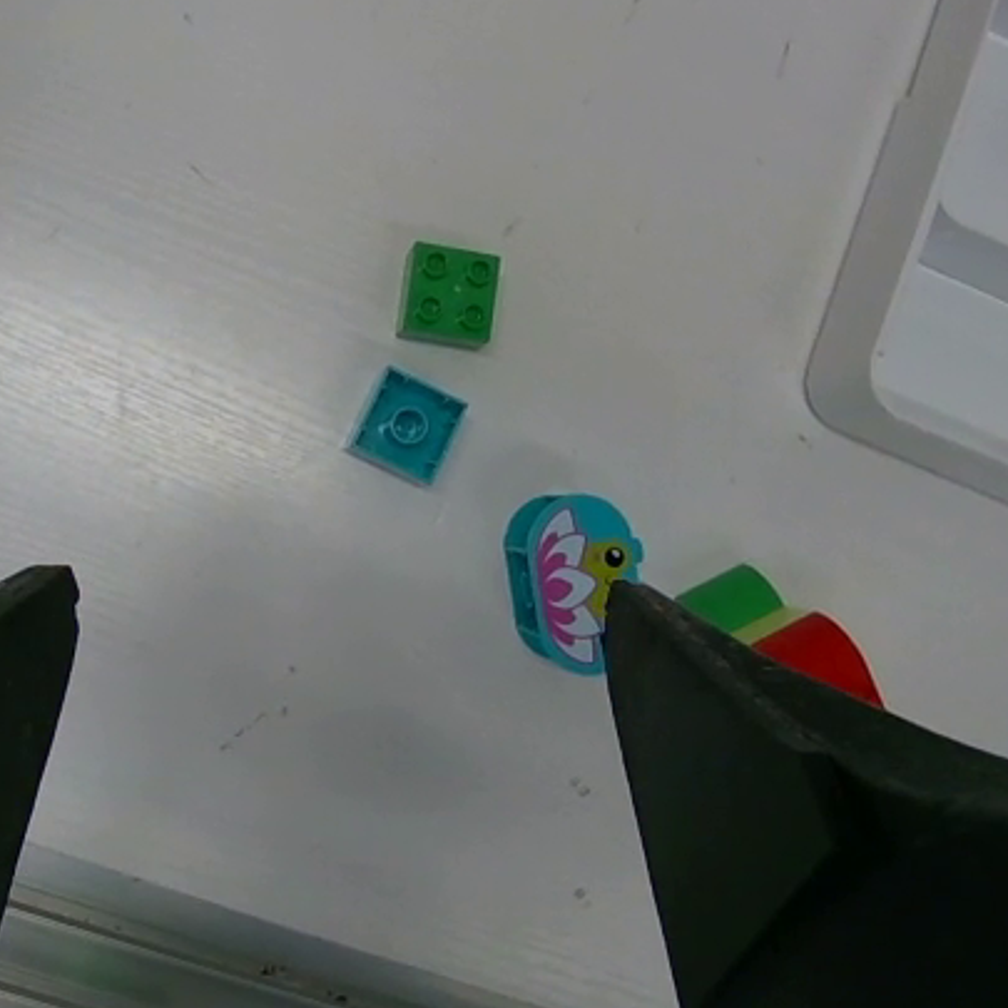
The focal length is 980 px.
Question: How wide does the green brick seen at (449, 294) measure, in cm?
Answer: About 3.3 cm.

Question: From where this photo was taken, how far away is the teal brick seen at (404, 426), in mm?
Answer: About 348 mm.

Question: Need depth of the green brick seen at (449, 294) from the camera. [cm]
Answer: About 34.6 cm.

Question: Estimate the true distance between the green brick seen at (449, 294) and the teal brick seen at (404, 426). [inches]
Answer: About 1.9 in.

